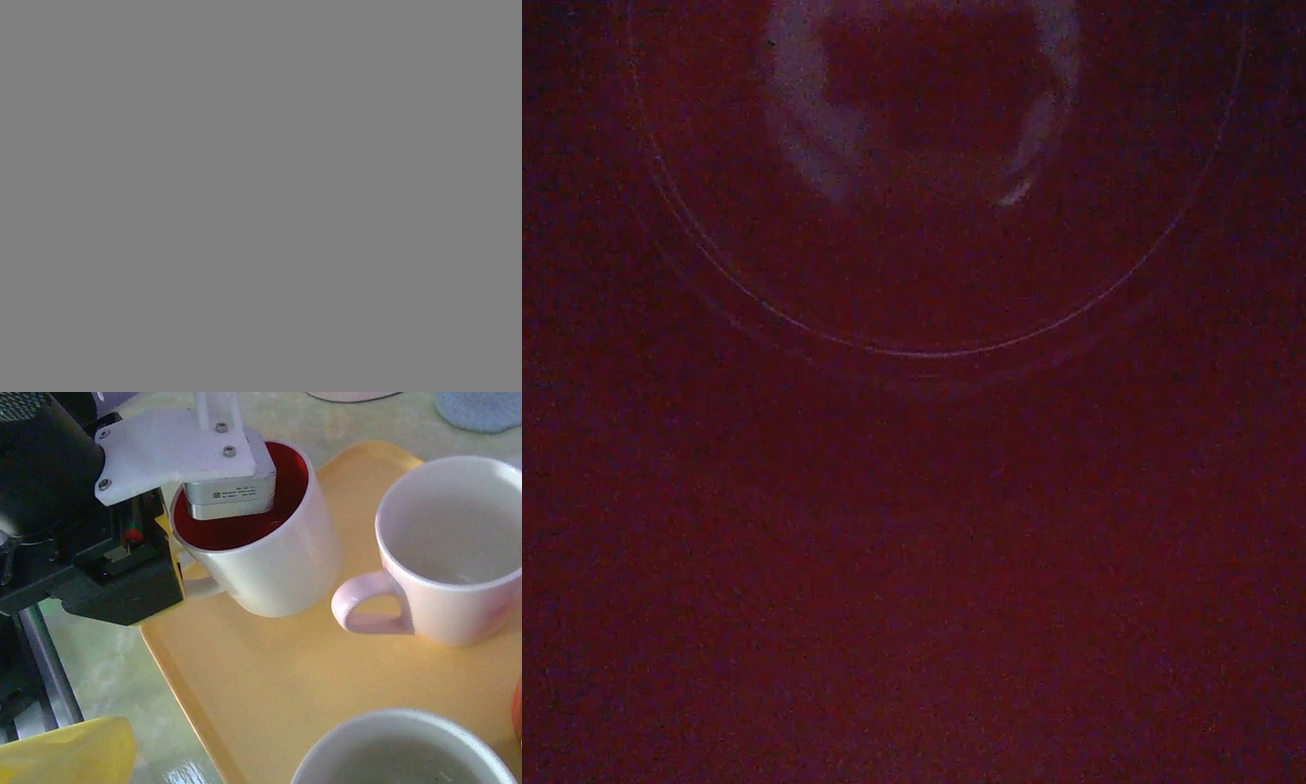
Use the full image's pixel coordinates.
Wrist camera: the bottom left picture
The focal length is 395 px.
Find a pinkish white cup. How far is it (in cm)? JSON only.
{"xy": [465, 567], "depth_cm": 26.8}
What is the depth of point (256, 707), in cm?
26.6
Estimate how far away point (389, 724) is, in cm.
15.1
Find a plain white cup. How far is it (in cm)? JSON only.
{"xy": [409, 770], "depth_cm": 19.9}
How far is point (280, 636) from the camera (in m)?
0.29
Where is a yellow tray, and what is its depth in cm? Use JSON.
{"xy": [259, 688], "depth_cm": 27.2}
